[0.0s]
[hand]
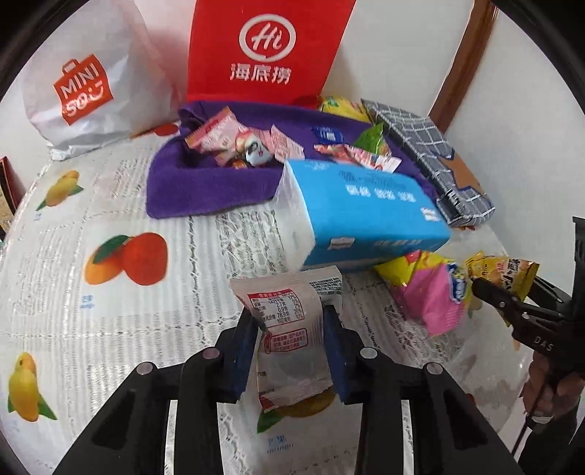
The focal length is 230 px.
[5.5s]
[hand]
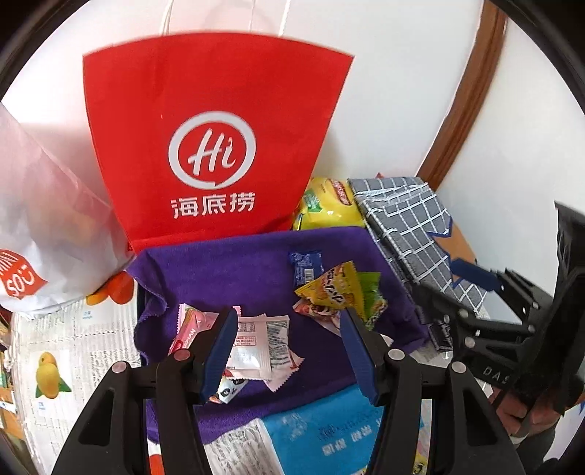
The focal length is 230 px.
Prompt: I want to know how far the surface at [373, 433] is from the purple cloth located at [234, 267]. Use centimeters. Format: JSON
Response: {"estimate_cm": 25.5}

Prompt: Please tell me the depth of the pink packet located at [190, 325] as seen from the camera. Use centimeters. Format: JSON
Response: {"estimate_cm": 18.0}

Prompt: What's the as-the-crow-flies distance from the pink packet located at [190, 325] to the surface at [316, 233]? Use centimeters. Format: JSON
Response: {"estimate_cm": 21.5}

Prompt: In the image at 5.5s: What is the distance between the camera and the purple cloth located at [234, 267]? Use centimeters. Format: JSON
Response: {"estimate_cm": 29.1}

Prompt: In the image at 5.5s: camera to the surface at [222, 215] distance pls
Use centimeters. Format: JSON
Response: {"estimate_cm": 25.4}

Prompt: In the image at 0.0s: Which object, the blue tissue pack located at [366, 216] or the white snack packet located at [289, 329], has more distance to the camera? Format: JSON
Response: {"estimate": "blue tissue pack"}

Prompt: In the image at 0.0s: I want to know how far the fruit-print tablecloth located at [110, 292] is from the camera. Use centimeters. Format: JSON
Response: {"estimate_cm": 13.2}

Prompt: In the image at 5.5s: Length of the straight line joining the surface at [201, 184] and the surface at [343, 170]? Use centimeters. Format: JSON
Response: {"estimate_cm": 32.7}

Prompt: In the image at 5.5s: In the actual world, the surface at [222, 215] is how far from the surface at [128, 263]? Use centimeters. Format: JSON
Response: {"estimate_cm": 16.1}

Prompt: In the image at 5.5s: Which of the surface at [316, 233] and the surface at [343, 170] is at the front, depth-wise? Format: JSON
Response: {"estimate": "surface at [316, 233]"}

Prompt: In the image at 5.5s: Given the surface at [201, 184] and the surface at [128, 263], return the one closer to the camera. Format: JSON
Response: {"estimate": "surface at [201, 184]"}

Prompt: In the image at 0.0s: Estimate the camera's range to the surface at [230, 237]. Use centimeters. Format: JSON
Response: {"estimate_cm": 18.8}

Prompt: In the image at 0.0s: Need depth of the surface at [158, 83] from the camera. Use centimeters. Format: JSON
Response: {"estimate_cm": 21.7}

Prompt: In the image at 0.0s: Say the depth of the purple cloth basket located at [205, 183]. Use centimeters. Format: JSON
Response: {"estimate_cm": 17.5}

